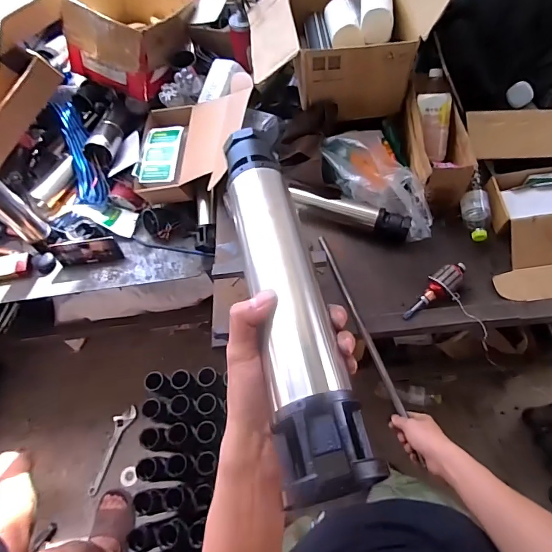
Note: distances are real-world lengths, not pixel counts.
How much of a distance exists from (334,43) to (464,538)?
98.7 cm

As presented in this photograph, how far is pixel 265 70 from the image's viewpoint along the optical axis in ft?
2.98

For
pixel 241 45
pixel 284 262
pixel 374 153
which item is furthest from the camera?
pixel 241 45

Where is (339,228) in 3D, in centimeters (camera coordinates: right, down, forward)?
(16.0, -11.5, 91.8)

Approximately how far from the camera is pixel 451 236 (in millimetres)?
886

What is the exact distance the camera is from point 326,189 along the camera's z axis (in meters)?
0.93

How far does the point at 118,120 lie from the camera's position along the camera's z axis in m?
1.18

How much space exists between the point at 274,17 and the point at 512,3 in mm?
574

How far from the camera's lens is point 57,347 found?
63.36 inches

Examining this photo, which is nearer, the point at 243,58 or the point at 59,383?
the point at 243,58

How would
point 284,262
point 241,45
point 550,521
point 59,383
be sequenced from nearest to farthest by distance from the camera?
point 284,262 < point 550,521 < point 241,45 < point 59,383

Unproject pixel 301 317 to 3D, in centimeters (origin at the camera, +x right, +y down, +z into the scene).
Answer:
(2.3, 3.2, 31.4)

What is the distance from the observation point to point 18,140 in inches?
43.60

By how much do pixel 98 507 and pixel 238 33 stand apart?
1.53 metres

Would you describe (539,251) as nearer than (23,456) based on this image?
Yes

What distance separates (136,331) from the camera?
5.418 feet

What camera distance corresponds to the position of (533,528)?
0.41 metres

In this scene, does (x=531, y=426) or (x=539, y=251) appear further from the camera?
(x=531, y=426)

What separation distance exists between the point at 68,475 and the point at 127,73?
1.36m

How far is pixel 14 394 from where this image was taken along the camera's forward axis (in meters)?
1.57

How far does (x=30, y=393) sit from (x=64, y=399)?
115mm

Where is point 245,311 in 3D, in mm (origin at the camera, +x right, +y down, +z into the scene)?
(-19, 25, 298)

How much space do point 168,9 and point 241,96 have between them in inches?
20.97
